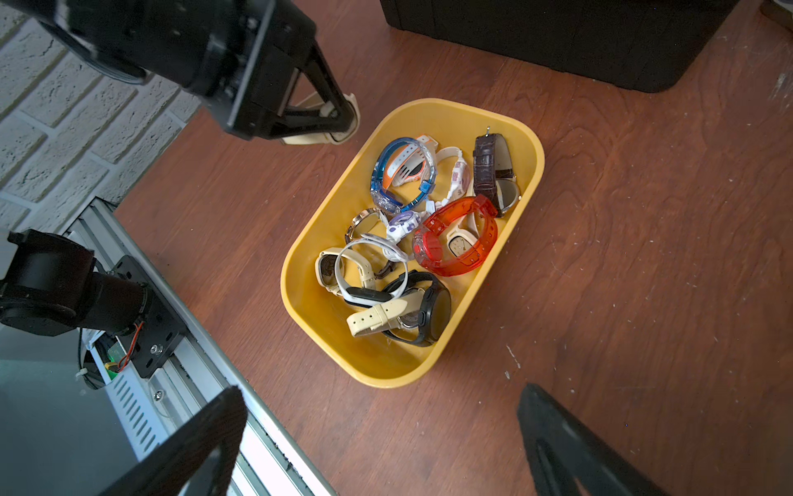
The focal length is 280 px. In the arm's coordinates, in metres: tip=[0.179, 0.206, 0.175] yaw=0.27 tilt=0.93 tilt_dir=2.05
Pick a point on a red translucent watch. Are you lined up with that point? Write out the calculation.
Red translucent watch: at (428, 249)
Going straight down, the gripper lands at: (439, 392)
Error right in the picture ≈ 0.002 m
Error up in the picture ≈ 0.111 m
Picture right, in the arm's axes = (cos(yaw), sin(yaw)) = (cos(0.27), sin(0.27)) = (0.964, 0.267)
Picture up, in the arm's axes = (-sin(yaw), cos(yaw)) = (-0.267, 0.964)
Move = error right × picture right + error up × picture up = 0.002 × (0.964, 0.267) + 0.111 × (-0.267, 0.964) = (-0.028, 0.108) m
Target = tip + move = (0.179, 0.206) + (-0.028, 0.108) = (0.151, 0.314) m
Distance to move = √((-0.028)² + 0.108²) = 0.112 m
Lined up (within 0.02 m)? 0.112 ≥ 0.02, so no
